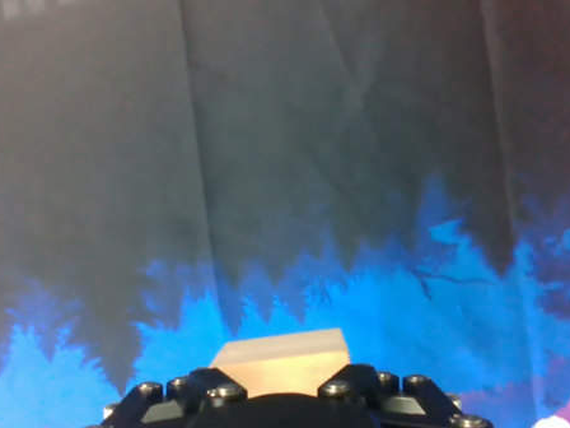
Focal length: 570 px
Input: What's the distance between point (83,70) and point (311,163)?
(A) 8.6 cm
(B) 6.1 cm
(C) 16.9 cm
(D) 12.0 cm
Output: (C)
Input: From where this photo was taken, how far away is point (543,200)?
(A) 39.6 cm
(B) 59.1 cm
(C) 26.5 cm
(D) 17.7 cm
Output: (A)
Input: Is point (552,420) at less than 19 cm from the camera?
(A) Yes
(B) No
Output: (B)
Input: How far are point (518,372) and point (543,200) from each other?
(A) 24.0 cm
(B) 11.9 cm
(C) 16.9 cm
(D) 8.4 cm
Output: (B)
Input: Please report the distance between the lens and point (551,364).
(A) 39.1 cm
(B) 25.2 cm
Output: (A)
Input: What depth does the camera see point (311,163) at?
(A) 39.7 cm
(B) 19.1 cm
(C) 82.4 cm
Output: (A)
